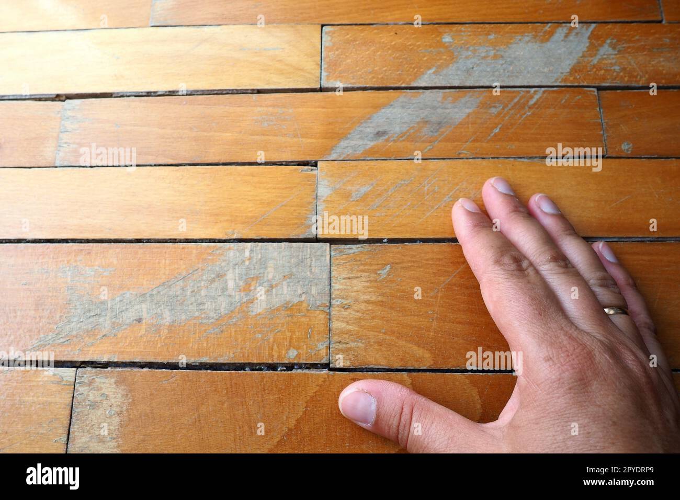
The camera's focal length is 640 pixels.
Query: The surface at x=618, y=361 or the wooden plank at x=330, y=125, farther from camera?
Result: I think the wooden plank at x=330, y=125.
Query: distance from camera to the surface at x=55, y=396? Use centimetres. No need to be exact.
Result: Around 38cm.
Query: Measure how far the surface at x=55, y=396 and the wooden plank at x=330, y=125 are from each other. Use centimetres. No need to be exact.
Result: They're about 24cm apart.
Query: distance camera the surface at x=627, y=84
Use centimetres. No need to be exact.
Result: I'd estimate 43cm.
